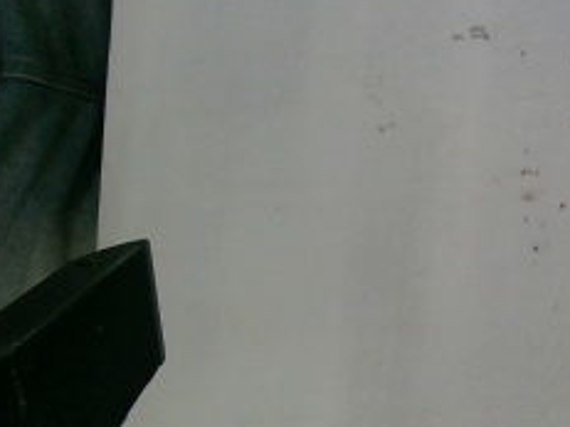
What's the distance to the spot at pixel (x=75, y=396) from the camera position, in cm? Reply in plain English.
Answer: The spot at pixel (x=75, y=396) sits about 7.5 cm away.
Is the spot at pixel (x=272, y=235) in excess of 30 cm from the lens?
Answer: no
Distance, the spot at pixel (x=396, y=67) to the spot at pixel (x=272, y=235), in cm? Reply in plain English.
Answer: Straight line: 9.0 cm.
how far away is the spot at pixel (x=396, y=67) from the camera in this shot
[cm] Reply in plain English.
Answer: Looks like 22.9 cm.
